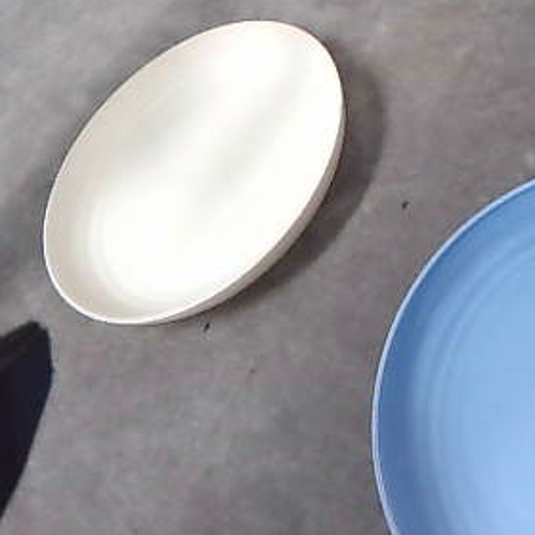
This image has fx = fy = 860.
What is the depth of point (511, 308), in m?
0.363
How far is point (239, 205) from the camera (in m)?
0.472
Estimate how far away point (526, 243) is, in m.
0.372
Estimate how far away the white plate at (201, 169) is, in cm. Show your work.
True size ≈ 19.6 cm
Edges: (68, 303), (324, 48)
Apparent size = √((324 - 68)² + (303 - 48)²) = 361 px
Distance = focal length × true size / apparent size = 860 × 19.6 / 361 = 46.7 cm
